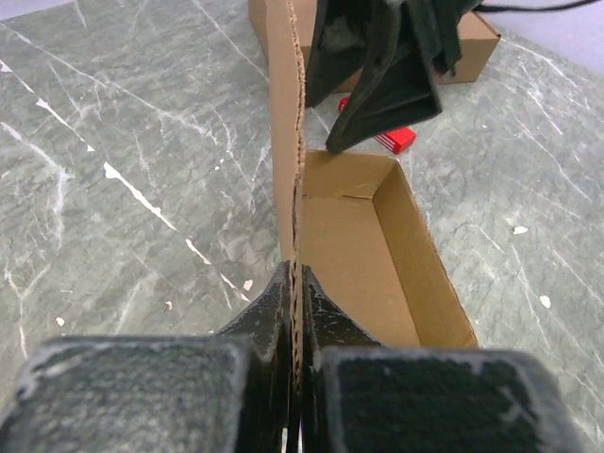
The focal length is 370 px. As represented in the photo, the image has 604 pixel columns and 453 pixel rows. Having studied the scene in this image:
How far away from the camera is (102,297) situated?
0.261 meters

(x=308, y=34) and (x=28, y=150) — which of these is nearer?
(x=28, y=150)

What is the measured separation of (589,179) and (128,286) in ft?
1.531

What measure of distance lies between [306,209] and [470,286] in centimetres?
15.1

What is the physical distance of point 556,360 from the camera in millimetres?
275

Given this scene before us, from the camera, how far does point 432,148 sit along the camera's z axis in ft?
1.290

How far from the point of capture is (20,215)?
0.290 metres

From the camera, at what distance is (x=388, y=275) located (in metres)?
0.290

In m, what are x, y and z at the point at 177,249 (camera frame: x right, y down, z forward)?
(-0.097, 0.016, 0.290)

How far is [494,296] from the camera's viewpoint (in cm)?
30.0

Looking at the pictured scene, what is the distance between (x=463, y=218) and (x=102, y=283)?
310 millimetres

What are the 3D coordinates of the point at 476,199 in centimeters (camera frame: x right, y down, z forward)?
(17.1, -2.9, 35.8)

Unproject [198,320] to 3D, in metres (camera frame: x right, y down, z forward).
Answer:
(-0.072, 0.065, 0.261)

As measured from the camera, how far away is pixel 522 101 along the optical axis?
1.530 ft

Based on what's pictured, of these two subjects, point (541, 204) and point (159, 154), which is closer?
point (159, 154)

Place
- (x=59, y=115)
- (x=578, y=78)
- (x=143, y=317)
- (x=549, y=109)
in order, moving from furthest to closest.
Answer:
(x=578, y=78), (x=549, y=109), (x=59, y=115), (x=143, y=317)

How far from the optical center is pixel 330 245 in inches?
12.03

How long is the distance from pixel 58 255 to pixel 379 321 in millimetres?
245

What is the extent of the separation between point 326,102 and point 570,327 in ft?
1.035

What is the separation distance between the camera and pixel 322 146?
374mm

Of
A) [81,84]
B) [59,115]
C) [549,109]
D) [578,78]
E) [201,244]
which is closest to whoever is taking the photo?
[201,244]

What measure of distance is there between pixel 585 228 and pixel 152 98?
454 millimetres

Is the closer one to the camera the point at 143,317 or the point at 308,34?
the point at 143,317
